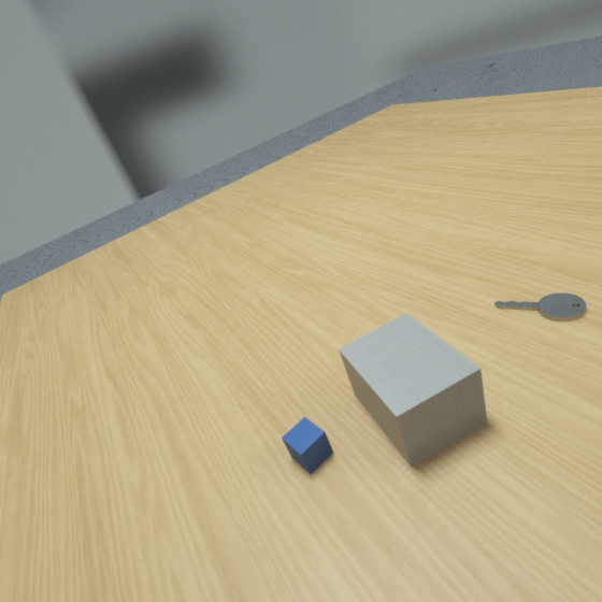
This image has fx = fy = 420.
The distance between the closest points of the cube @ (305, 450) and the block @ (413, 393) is 1.2in.
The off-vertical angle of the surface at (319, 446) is 1°.
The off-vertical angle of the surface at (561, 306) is 90°.
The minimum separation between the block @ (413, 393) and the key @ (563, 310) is 2.9in.
